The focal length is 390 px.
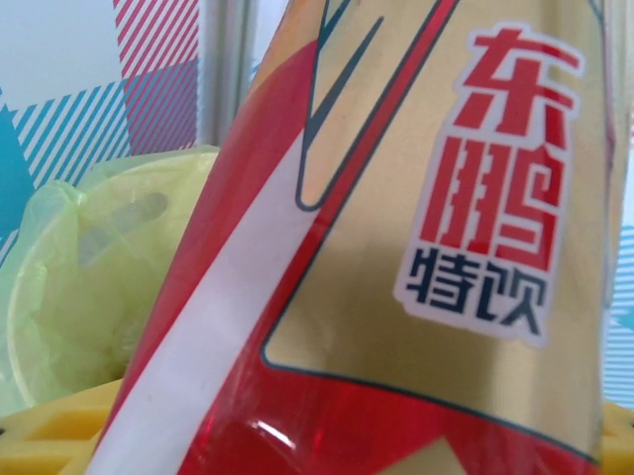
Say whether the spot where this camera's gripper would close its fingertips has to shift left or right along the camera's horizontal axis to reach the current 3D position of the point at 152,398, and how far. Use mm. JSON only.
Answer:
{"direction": "left", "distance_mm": 24}

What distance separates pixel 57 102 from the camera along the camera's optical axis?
0.873ft

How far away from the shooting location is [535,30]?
6.4cm

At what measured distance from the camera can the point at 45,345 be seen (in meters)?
0.187

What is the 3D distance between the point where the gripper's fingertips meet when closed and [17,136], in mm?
272

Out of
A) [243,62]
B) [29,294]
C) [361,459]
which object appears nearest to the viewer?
[361,459]

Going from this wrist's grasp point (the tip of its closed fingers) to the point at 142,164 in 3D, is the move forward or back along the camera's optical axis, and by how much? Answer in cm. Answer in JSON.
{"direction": "forward", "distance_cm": 19.4}

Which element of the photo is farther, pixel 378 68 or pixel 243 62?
pixel 243 62

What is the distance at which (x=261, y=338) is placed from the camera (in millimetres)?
55

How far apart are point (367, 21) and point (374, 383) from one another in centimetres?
6.2

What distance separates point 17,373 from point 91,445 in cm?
15.1

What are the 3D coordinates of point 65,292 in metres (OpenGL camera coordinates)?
(-0.145, -0.032, -0.228)

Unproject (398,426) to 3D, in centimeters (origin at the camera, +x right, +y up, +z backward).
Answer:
(1.1, -2.5, -5.1)

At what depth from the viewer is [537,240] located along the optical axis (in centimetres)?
5.7

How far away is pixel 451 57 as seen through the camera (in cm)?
6.5

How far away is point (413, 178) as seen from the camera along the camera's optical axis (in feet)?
0.197

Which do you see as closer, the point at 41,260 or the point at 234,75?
the point at 41,260

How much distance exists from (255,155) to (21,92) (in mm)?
260

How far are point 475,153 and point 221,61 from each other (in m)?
0.362

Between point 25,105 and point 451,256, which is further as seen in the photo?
point 25,105

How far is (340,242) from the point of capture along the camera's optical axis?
0.058 m

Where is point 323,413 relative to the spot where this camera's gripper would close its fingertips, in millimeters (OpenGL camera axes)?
(1, 12, 41)

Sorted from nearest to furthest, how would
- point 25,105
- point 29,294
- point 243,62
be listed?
point 29,294, point 25,105, point 243,62

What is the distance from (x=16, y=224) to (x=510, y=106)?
333 mm

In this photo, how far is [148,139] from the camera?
0.359 m

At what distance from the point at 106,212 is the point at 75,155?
0.067 m

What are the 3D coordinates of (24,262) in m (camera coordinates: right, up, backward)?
(-0.155, -0.013, -0.208)
